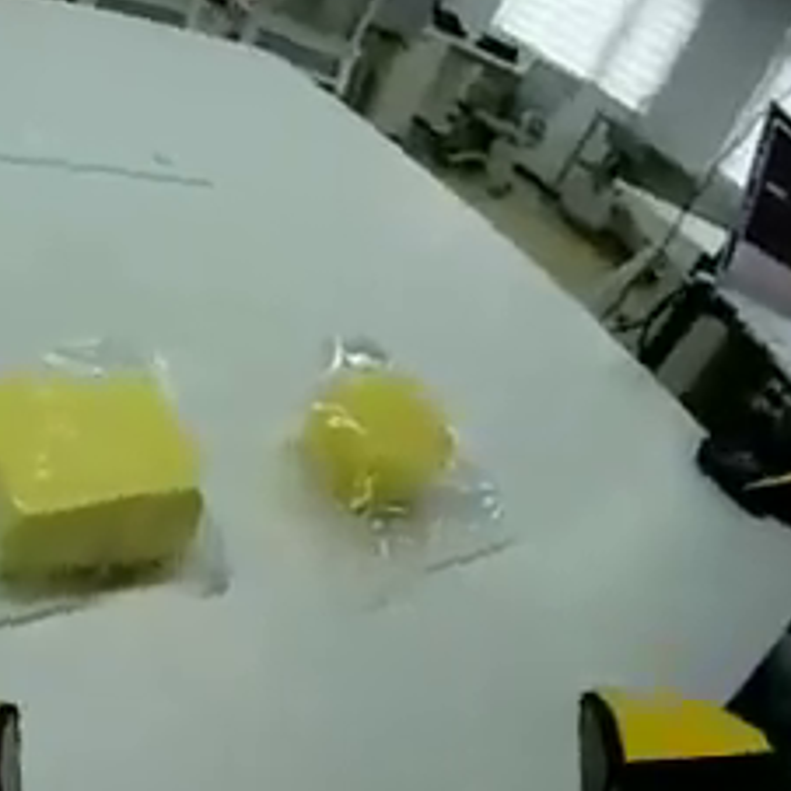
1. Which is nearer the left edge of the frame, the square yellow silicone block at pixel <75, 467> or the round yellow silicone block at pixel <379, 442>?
the square yellow silicone block
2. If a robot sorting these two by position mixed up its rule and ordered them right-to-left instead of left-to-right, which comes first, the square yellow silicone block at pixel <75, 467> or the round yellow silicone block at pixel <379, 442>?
the round yellow silicone block
